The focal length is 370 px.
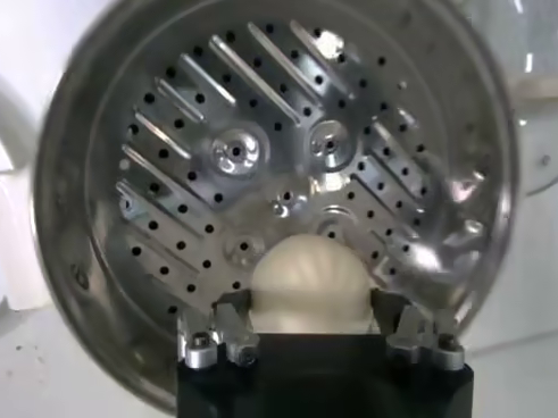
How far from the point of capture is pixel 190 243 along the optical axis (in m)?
0.278

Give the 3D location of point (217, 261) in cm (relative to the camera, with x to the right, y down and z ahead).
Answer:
(-4.6, 4.0, 28.5)

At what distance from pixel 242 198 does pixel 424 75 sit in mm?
169

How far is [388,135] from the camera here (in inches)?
11.57

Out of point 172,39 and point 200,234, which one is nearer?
point 172,39

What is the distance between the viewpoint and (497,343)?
1.849 feet

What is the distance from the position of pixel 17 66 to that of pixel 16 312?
253 mm

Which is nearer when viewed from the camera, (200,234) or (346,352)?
(346,352)

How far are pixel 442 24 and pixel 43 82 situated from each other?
14.03 inches

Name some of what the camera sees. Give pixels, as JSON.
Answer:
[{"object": "baozi", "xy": [308, 284]}]

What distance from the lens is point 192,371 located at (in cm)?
14.0

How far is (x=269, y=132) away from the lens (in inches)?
10.70

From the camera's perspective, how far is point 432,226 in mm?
312

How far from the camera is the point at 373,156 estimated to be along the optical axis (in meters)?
0.294

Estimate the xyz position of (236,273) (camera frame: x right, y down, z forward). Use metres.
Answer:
(-0.032, 0.050, 0.289)

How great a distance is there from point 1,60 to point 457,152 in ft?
1.368

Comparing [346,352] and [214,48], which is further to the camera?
[214,48]

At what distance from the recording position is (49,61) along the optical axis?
36.3 cm
